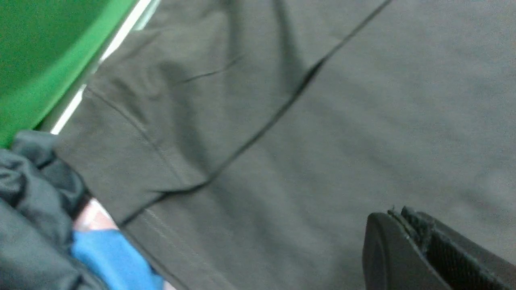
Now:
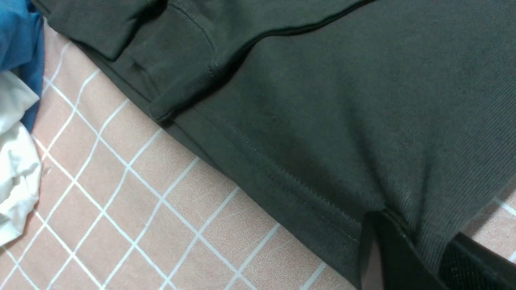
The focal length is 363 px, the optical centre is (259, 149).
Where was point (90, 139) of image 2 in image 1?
out of view
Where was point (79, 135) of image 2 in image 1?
out of view
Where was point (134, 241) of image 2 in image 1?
out of view
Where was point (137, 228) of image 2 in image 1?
out of view
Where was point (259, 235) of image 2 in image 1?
out of view
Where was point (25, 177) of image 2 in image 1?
out of view
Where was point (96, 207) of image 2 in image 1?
out of view
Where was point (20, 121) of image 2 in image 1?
out of view
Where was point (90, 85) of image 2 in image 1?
out of view
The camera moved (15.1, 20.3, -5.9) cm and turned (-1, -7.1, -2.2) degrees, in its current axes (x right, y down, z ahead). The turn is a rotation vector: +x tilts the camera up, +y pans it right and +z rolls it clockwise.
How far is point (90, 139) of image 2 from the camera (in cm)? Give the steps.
In image 1: out of view, so can't triangulate
Depth ≈ 31.1 cm
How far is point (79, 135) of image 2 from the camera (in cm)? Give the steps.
In image 1: out of view, so can't triangulate
Depth ≈ 31.5 cm
